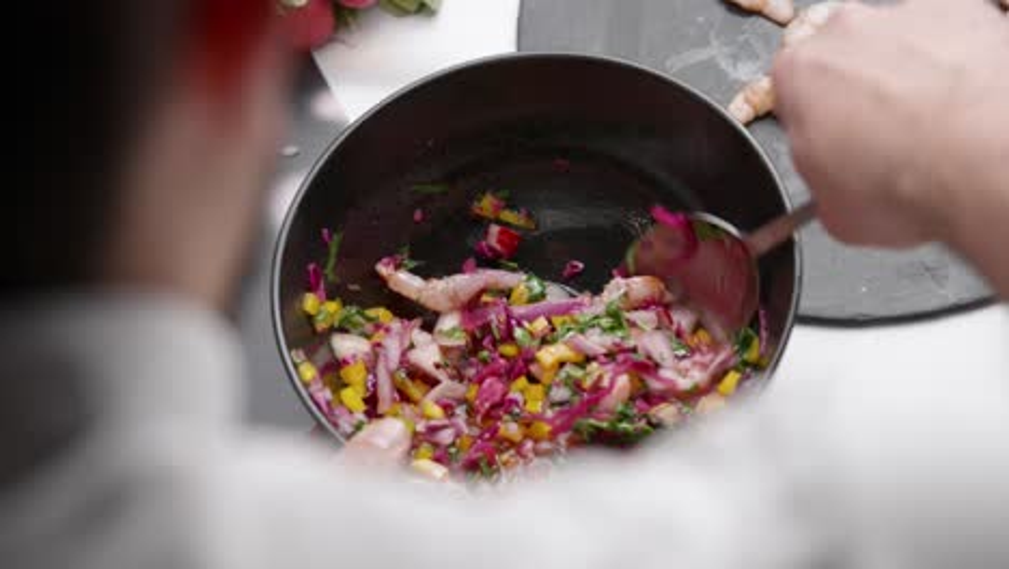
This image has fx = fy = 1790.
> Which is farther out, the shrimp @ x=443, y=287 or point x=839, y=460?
The shrimp @ x=443, y=287
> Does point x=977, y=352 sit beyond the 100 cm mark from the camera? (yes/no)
No
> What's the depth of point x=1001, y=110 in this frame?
55.5 cm
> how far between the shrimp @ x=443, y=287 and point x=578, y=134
8.4 cm
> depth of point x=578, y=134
73.1 cm
